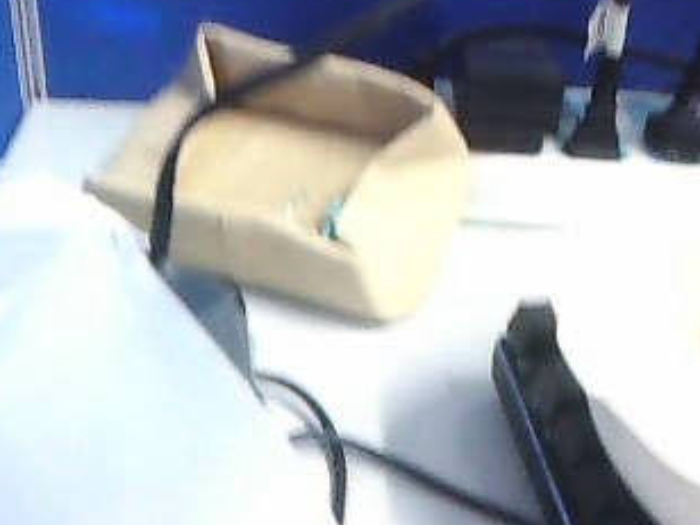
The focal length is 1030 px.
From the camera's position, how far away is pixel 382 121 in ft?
1.410

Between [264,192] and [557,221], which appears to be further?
[557,221]

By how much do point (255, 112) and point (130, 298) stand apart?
0.540 ft

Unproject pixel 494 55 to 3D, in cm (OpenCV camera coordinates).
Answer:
(6.4, -9.2, 45.4)

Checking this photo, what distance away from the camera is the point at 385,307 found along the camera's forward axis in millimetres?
404

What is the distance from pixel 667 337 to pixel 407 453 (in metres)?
0.093

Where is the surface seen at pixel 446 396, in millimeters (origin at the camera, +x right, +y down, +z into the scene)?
(35, 48, 380)

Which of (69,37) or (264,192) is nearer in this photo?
(264,192)

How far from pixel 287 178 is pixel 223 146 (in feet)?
0.131

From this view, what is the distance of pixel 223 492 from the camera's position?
256 mm

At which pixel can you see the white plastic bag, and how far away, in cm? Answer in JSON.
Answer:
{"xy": [60, 460], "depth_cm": 26.3}

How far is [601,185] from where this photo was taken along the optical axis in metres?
0.465

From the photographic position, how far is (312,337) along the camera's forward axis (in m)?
0.405

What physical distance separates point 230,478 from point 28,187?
0.466 ft

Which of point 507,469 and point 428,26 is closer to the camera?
point 507,469

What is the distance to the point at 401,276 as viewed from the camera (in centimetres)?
40.8

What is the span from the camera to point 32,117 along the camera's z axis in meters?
0.555

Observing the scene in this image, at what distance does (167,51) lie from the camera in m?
0.562
